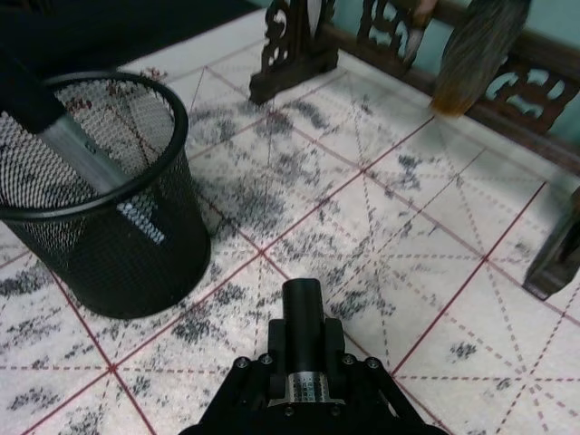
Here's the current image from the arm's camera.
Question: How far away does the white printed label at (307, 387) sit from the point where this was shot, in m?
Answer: 0.140

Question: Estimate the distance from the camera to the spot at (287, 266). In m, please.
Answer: 0.219

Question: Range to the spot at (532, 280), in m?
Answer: 0.210

